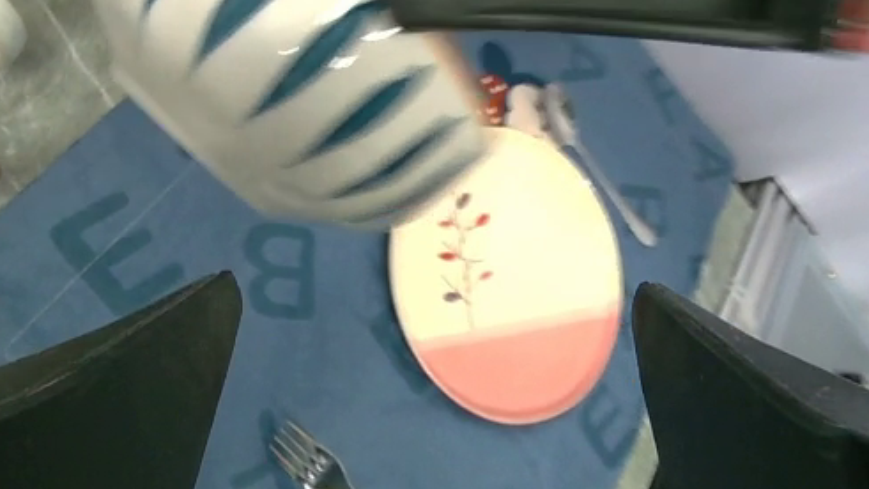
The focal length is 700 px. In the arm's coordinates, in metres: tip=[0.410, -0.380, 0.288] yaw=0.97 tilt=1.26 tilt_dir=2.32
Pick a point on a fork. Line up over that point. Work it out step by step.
Fork: at (310, 465)
Going straight down, the gripper lands at: (157, 373)
Gap right in the image ~ 0.089 m
Gap up in the image ~ -0.045 m
Image right, in the arm's axes = (cos(yaw), sin(yaw)) = (cos(0.97), sin(0.97)) = (0.565, 0.825)
Image up, in the arm's axes = (-sin(yaw), cos(yaw)) = (-0.825, 0.565)
Move = gap right * image right + gap up * image up = 0.089 * (0.565, 0.825) + (-0.045) * (-0.825, 0.565) = (0.087, 0.048) m
New position = tip + move = (0.410, -0.380) + (0.087, 0.048) = (0.497, -0.332) m
Distance to move = sqrt(0.087**2 + 0.048**2) = 0.099 m
Lined up to begin with (within 0.02 m)? 0.099 >= 0.02, so no
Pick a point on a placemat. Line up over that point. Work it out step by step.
Placemat: at (126, 218)
Going straight down, the gripper lands at: (157, 373)
Gap right in the image ~ -0.027 m
Gap up in the image ~ 0.078 m
Image right, in the arm's axes = (cos(yaw), sin(yaw)) = (cos(0.97), sin(0.97)) = (0.565, 0.825)
Image up, in the arm's axes = (-sin(yaw), cos(yaw)) = (-0.825, 0.565)
Move = gap right * image right + gap up * image up = -0.027 * (0.565, 0.825) + 0.078 * (-0.825, 0.565) = (-0.080, 0.022) m
New position = tip + move = (0.410, -0.380) + (-0.080, 0.022) = (0.330, -0.358) m
Distance to move = sqrt((-0.080)**2 + 0.022**2) = 0.083 m
Lined up to begin with (within 0.02 m)? 0.083 >= 0.02, so no
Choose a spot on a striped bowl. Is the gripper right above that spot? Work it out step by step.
Striped bowl: at (255, 39)
Going straight down, the gripper lands at: (157, 373)
Gap right in the image ~ -0.045 m, after correcting for the viewing angle (in raw pixels, the point is right of the landing spot)
Gap up in the image ~ 0.043 m
Image right, in the arm's axes = (cos(yaw), sin(yaw)) = (cos(0.97), sin(0.97)) = (0.565, 0.825)
Image up, in the arm's axes = (-sin(yaw), cos(yaw)) = (-0.825, 0.565)
Move = gap right * image right + gap up * image up = -0.045 * (0.565, 0.825) + 0.043 * (-0.825, 0.565) = (-0.061, -0.013) m
New position = tip + move = (0.410, -0.380) + (-0.061, -0.013) = (0.349, -0.393) m
Distance to move = sqrt((-0.061)**2 + (-0.013)**2) = 0.062 m
Lined up (within 0.02 m)? 0.062 >= 0.02, so no
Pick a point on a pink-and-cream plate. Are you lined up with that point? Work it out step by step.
Pink-and-cream plate: at (507, 271)
Going straight down, the gripper lands at: (157, 373)
Gap right in the image ~ 0.224 m
Gap up in the image ~ 0.085 m
Image right, in the arm's axes = (cos(yaw), sin(yaw)) = (cos(0.97), sin(0.97)) = (0.565, 0.825)
Image up, in the arm's axes = (-sin(yaw), cos(yaw)) = (-0.825, 0.565)
Move = gap right * image right + gap up * image up = 0.224 * (0.565, 0.825) + 0.085 * (-0.825, 0.565) = (0.056, 0.233) m
New position = tip + move = (0.410, -0.380) + (0.056, 0.233) = (0.466, -0.147) m
Distance to move = sqrt(0.056**2 + 0.233**2) = 0.240 m
Lined up (within 0.02 m)? 0.240 >= 0.02, so no
